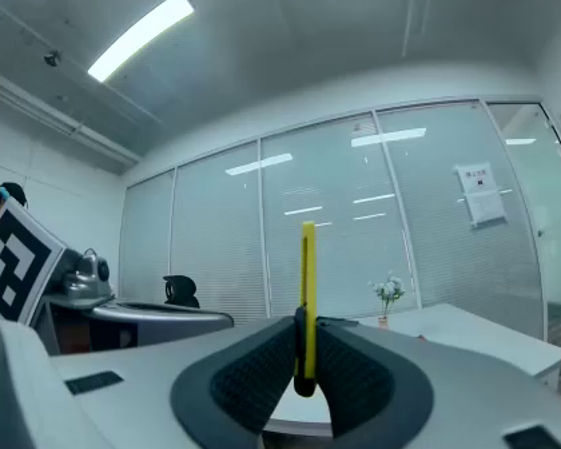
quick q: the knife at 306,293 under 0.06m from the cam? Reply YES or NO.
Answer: NO
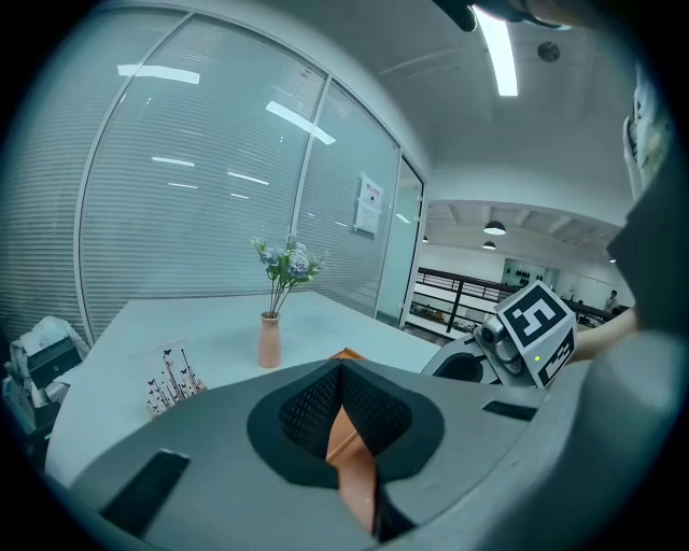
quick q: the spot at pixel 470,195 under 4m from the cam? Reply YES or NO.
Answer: YES
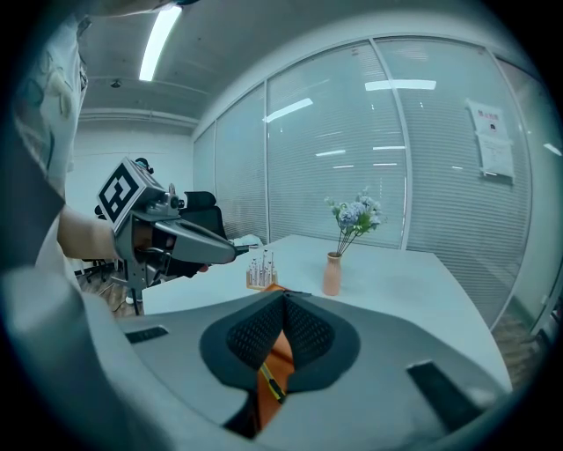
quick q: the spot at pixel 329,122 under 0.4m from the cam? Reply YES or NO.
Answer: NO
